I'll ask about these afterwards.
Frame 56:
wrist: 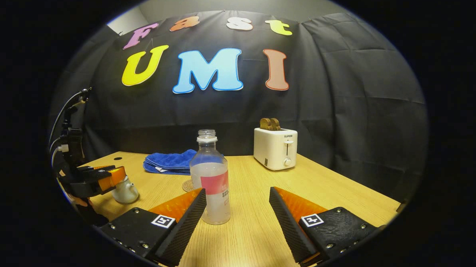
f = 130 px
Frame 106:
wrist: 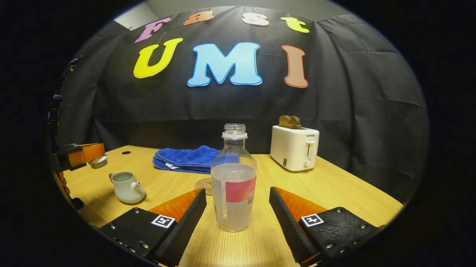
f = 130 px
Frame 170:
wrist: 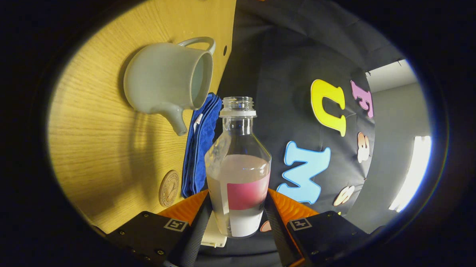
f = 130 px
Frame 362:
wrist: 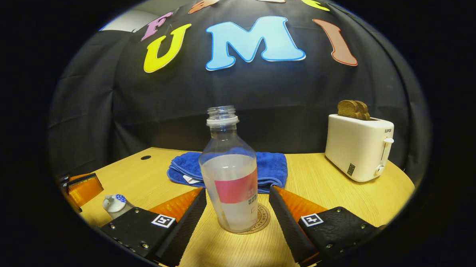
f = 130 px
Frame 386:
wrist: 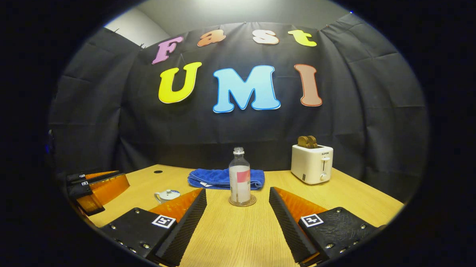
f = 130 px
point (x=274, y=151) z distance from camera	573 millimetres
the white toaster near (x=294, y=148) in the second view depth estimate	319 millimetres
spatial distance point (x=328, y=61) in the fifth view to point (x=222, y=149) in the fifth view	860 millimetres
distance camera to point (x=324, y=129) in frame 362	313 millimetres
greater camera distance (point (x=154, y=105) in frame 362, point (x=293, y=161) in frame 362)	Point (x=154, y=105) in frame 362
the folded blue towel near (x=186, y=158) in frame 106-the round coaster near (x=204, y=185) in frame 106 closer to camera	The round coaster
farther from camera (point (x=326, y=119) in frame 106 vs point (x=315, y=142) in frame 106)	Point (x=326, y=119) in frame 106
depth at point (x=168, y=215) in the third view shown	65 millimetres
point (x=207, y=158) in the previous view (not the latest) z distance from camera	97 millimetres
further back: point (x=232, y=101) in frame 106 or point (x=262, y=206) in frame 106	Point (x=232, y=101) in frame 106
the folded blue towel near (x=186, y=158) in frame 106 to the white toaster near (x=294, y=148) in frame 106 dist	320 millimetres
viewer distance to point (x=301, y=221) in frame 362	61 millimetres
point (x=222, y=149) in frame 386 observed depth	616 millimetres
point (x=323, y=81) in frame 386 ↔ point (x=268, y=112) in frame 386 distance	385 millimetres
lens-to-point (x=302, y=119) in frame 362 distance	325 millimetres
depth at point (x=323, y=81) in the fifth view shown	518 millimetres
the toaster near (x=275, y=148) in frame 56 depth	354 millimetres
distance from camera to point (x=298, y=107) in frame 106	480 millimetres
